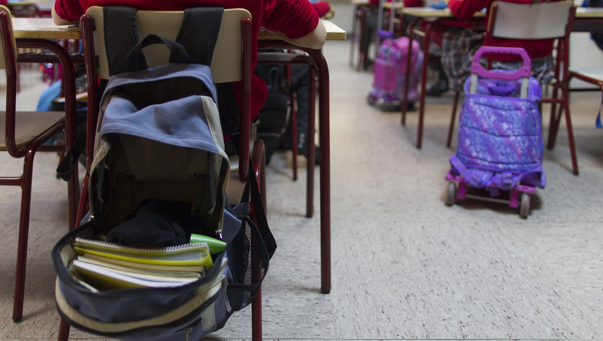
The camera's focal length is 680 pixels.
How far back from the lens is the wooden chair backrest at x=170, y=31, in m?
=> roughly 1.42 m
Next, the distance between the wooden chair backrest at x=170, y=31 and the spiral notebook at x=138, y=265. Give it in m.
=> roughly 0.48 m
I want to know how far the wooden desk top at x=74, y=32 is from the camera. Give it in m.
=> roughly 1.59 m
